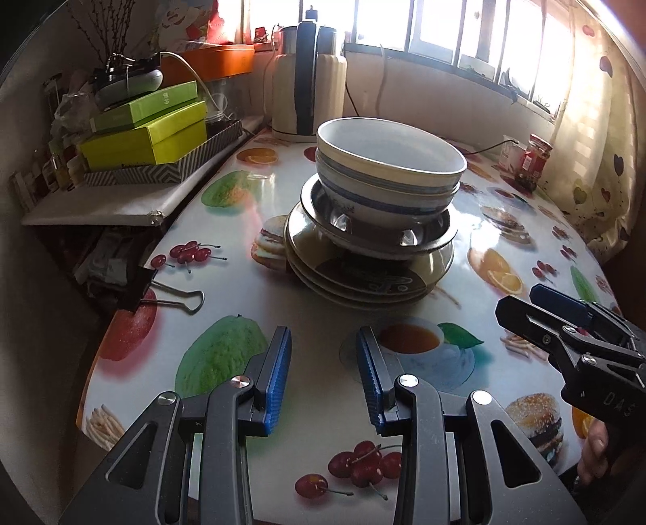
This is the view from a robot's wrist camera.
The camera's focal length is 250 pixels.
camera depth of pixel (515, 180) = 44 centimeters
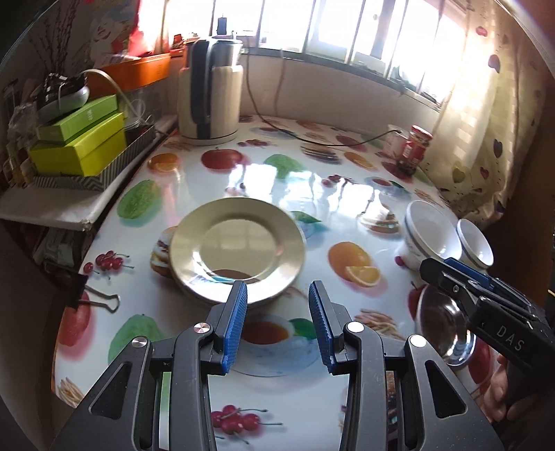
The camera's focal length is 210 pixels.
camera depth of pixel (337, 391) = 16 centimeters
